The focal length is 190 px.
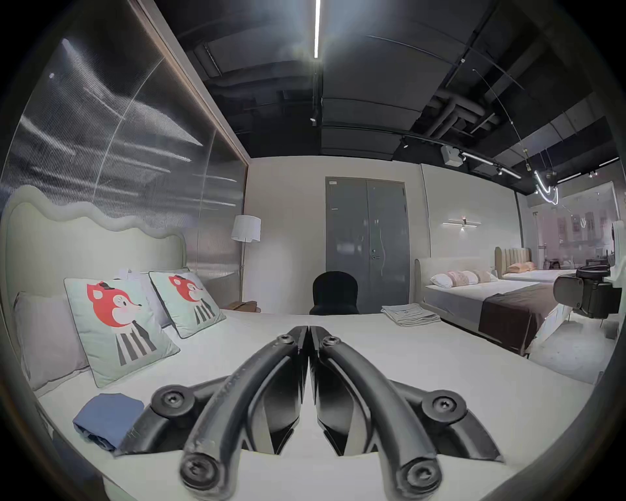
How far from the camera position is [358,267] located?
2.871 meters

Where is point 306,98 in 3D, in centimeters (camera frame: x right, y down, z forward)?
(-11.8, -267.1, 255.3)

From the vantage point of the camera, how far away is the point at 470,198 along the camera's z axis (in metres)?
2.925

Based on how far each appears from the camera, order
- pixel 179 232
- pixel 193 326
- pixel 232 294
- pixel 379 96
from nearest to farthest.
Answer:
pixel 193 326 < pixel 179 232 < pixel 379 96 < pixel 232 294

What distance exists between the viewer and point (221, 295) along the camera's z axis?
84.00 inches

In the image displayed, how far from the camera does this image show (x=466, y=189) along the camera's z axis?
2943mm

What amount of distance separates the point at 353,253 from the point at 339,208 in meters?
0.759

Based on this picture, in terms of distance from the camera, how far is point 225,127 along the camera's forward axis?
1.911 meters

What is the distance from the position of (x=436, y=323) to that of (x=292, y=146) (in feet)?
10.863

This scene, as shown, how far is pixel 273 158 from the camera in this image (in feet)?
9.807

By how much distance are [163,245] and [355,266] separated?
99.88 inches

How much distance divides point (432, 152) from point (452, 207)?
4.112 ft

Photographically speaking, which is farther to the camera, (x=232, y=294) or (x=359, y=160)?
(x=359, y=160)

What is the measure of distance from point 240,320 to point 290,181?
8.081 ft

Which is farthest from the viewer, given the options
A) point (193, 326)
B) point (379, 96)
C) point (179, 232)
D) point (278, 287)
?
point (278, 287)

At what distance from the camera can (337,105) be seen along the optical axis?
1815 millimetres

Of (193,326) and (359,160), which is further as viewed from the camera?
(359,160)

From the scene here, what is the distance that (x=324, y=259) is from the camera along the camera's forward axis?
2.863 meters

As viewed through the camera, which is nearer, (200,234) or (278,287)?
(200,234)

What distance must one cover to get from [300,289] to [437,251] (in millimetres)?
2488

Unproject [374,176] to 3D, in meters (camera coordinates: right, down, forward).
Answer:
(1.070, -1.285, 2.974)

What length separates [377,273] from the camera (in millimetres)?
2869

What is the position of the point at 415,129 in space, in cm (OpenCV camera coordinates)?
(208.1, -247.3, 288.7)
